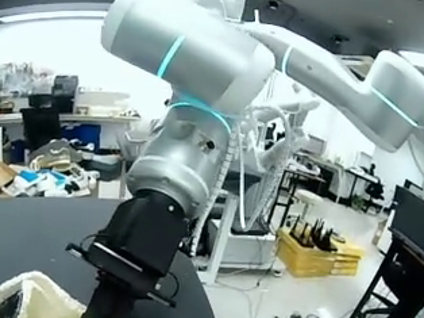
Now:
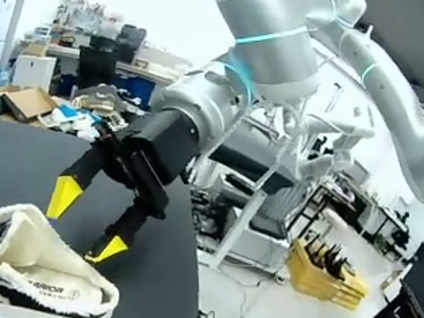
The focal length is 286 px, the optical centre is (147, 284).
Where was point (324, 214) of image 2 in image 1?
[297, 196]
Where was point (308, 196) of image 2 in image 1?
[277, 185]
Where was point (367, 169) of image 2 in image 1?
[322, 138]
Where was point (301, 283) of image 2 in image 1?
[298, 268]
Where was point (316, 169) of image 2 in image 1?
[276, 157]
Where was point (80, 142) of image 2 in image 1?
[50, 201]
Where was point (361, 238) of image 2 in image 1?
[338, 205]
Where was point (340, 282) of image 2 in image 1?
[334, 253]
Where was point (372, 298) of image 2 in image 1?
[368, 256]
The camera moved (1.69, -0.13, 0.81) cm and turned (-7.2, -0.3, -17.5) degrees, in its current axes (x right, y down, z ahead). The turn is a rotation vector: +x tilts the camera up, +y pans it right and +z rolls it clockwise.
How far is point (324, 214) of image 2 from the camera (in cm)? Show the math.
In image 1: (297, 196)
Lens distortion: too large to triangulate
Estimated depth ≈ 268.5 cm
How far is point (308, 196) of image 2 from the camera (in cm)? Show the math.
In image 1: (277, 185)
Lens distortion: too large to triangulate
Estimated depth ≈ 167.3 cm
